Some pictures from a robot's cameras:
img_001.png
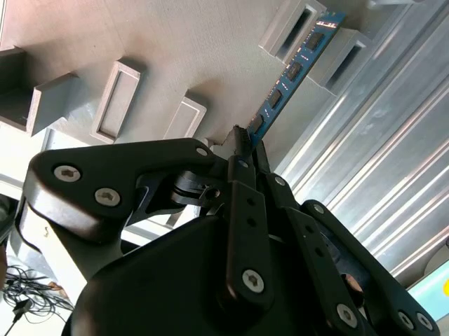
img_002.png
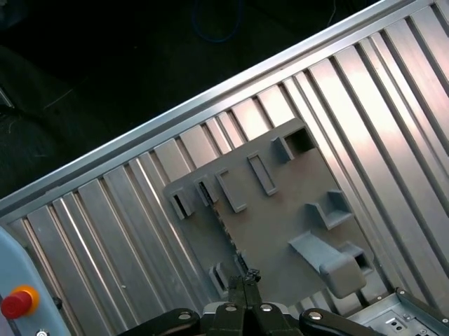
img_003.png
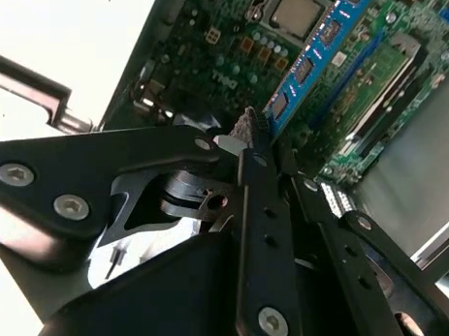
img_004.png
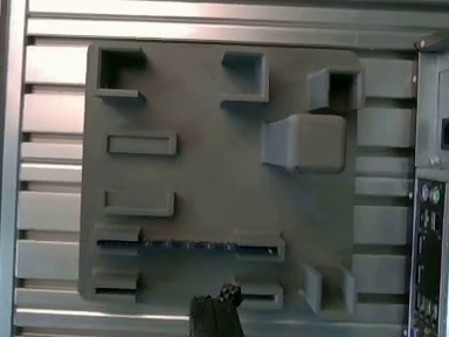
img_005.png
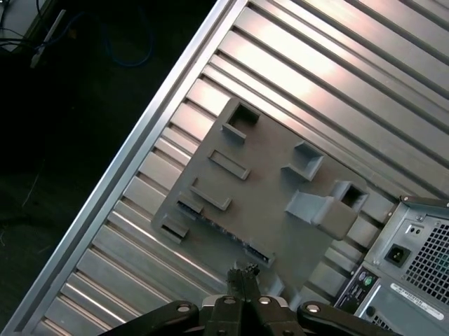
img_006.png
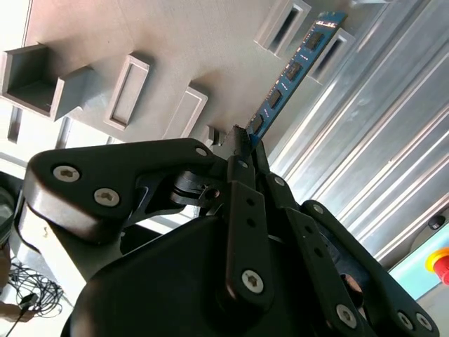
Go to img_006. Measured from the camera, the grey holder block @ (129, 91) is 20.9 cm away.
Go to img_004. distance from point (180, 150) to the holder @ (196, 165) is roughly 1.8 cm
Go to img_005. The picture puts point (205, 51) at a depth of 38.0 cm.
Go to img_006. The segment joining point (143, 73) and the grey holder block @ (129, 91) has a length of 1.8 cm.
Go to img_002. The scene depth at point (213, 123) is 38.0 cm.
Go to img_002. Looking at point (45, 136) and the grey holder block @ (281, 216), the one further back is point (45, 136).
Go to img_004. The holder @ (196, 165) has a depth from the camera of 37.0 cm.
